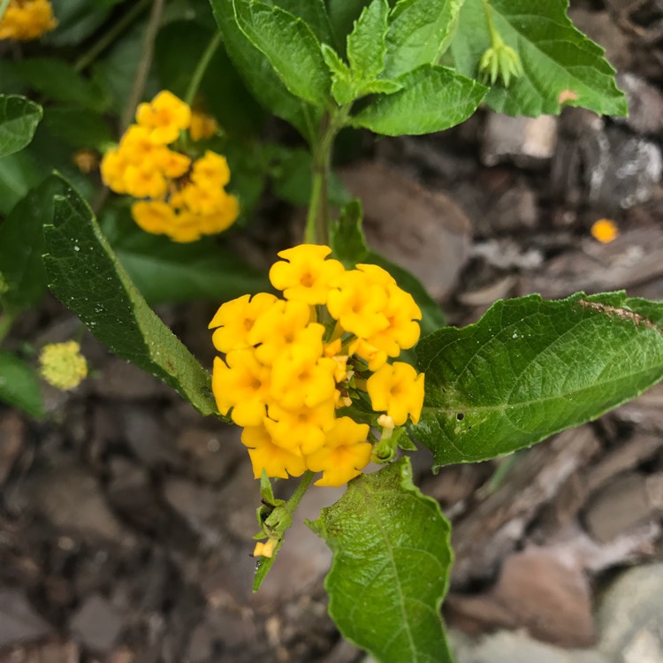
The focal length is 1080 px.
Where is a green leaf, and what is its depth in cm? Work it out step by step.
Location: (115, 300)
Opposite edges: (53, 176), (203, 413)
Apparent size = √((203 − 53)² + (413 − 176)²) = 280 px
True size ≈ 3.9 cm
Depth = focal length × true size ÷ apparent size = 1080 × 3.9 ÷ 280 = 15.0 cm
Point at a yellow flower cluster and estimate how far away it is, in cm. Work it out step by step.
Location: (316, 364)
Opposite edges: (277, 476), (358, 265)
Apparent size = √((358 − 277)² + (476 − 265)²) = 226 px
True size ≈ 3.3 cm
Depth = focal length × true size ÷ apparent size = 1080 × 3.3 ÷ 226 = 15.8 cm
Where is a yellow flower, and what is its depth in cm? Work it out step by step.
Location: (305, 273)
Opposite edges: (270, 278), (343, 268)
Apparent size = √((343 − 270)² + (278 − 268)²) = 74 px
True size ≈ 1.1 cm
Depth = focal length × true size ÷ apparent size = 1080 × 1.1 ÷ 74 = 16.1 cm
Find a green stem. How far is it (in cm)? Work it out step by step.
Location: (322, 178)
Opposite edges: (313, 243), (334, 109)
Apparent size = √((334 − 313)² + (243 − 109)²) = 136 px
True size ≈ 2.5 cm
Depth = focal length × true size ÷ apparent size = 1080 × 2.5 ÷ 136 = 19.9 cm
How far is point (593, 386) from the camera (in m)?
0.160
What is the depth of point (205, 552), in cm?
26.8
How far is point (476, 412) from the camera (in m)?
0.170
